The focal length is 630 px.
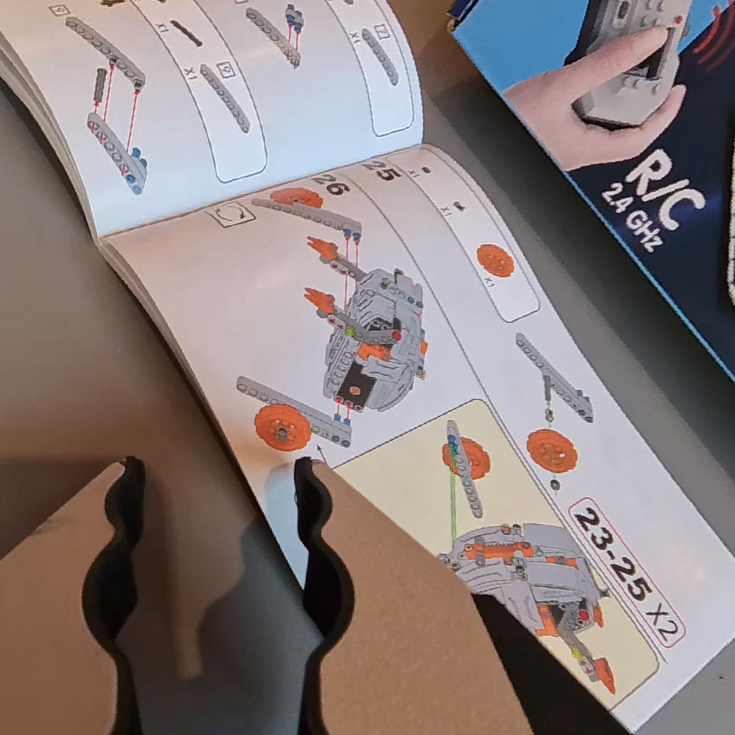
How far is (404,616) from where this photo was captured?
3.42 inches

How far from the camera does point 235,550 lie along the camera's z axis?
14.6cm

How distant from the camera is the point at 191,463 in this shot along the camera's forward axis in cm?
15.4

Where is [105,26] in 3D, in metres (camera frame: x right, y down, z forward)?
(-0.074, -0.090, 0.189)

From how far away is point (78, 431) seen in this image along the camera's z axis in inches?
5.72

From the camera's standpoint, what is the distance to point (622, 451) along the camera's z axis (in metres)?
0.215

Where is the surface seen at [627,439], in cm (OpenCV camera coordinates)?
(7.8, 2.7, 21.8)

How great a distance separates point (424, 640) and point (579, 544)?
11.9 cm

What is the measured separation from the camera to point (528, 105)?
0.240 metres

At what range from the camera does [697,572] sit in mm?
202

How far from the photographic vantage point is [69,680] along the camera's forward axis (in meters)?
0.066

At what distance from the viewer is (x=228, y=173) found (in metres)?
0.199

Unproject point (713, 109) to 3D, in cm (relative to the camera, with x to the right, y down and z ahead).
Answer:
(8.8, -6.3, 21.7)
